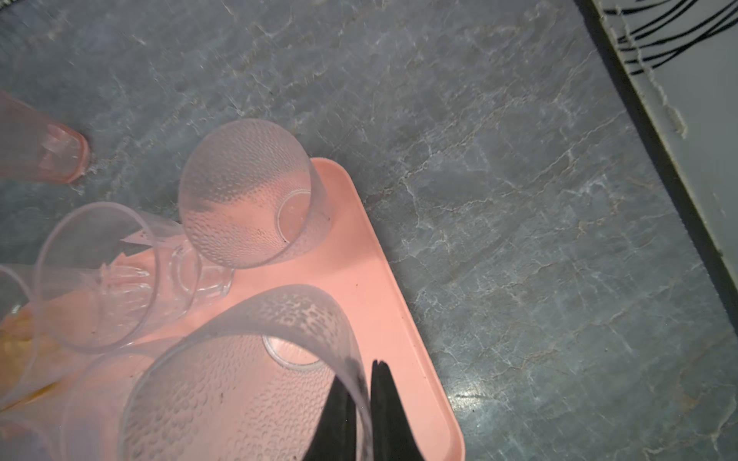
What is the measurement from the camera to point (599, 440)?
0.644 feet

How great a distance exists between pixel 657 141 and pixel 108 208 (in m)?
0.46

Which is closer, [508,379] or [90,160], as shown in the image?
[508,379]

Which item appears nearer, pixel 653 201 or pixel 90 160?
pixel 653 201

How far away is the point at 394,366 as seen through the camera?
0.21 meters

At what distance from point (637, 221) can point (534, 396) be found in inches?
6.11

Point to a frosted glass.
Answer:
[239,378]

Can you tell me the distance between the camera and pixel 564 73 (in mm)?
226

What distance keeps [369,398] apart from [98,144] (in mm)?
364

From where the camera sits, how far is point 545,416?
0.20 m

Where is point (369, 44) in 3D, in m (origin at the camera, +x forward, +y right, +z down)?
(0.250, 0.008, -0.167)

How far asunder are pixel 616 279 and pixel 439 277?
0.453 feet

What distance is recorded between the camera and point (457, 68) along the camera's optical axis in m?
0.24

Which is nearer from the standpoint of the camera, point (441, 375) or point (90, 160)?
point (441, 375)

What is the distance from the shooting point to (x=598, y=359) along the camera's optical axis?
0.661 feet

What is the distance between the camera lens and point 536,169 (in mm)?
221

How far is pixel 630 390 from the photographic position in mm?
197

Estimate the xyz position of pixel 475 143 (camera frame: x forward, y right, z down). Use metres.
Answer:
(0.229, 0.102, -0.071)
